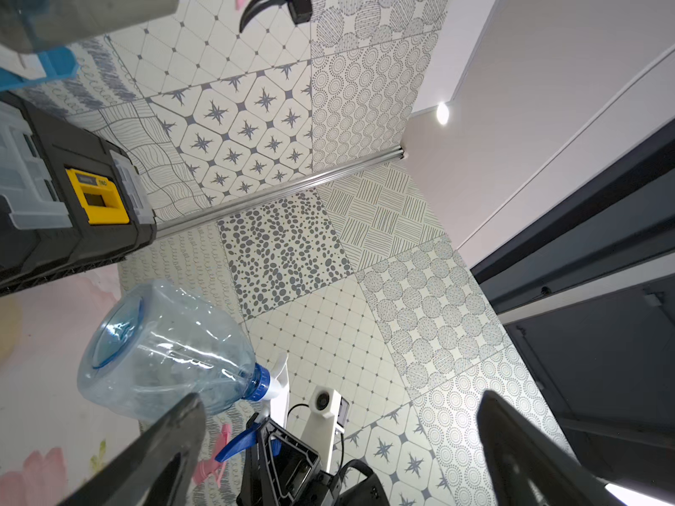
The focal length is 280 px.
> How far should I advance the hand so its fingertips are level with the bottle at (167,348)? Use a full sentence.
The bottle at (167,348) lies ahead of the gripper tips, along the gripper axis, by 3.1 inches.
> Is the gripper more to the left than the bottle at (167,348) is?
nope
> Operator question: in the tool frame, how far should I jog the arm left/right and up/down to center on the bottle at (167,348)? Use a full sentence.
To line the gripper up with the bottle at (167,348) in its own frame, it should move 4.6 inches left and 2.2 inches down.
